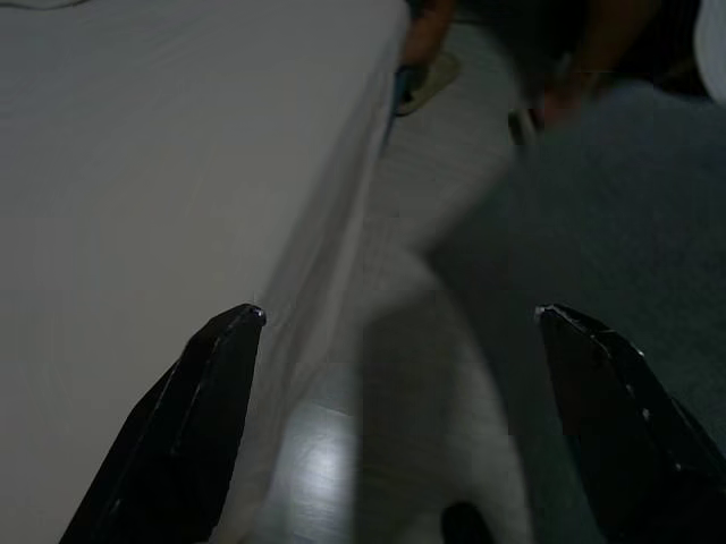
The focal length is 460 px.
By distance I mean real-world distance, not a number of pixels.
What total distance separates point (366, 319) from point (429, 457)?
0.27 m

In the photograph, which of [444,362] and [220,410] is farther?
[444,362]

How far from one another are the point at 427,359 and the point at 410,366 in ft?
0.12

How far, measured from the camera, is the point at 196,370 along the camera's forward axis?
80 millimetres

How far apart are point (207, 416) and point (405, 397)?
80.1 centimetres

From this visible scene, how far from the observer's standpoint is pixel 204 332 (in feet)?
0.31

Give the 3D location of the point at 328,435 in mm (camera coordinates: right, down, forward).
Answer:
(-66, 282, 792)

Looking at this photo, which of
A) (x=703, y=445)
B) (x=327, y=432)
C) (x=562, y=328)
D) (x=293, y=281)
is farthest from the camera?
(x=327, y=432)

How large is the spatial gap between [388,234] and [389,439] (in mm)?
416

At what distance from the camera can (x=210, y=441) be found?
3.01 inches

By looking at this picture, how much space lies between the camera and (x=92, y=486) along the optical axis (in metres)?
0.06

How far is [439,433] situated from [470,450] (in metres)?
0.06

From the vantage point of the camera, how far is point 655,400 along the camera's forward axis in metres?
0.07

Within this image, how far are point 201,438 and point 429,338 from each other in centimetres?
83.9

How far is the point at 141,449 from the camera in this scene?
2.61 inches

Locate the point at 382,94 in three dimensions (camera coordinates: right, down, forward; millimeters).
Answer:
(21, -236, 617)

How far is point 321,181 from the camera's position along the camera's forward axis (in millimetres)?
504

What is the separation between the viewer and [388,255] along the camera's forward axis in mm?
967

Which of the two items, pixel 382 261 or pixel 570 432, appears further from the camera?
pixel 382 261

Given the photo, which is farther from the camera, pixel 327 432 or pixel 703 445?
pixel 327 432

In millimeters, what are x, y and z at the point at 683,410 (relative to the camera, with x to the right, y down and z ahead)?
(50, 22, 73)

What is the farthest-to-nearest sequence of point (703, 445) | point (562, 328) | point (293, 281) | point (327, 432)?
point (327, 432), point (293, 281), point (562, 328), point (703, 445)

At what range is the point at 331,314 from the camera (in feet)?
1.69
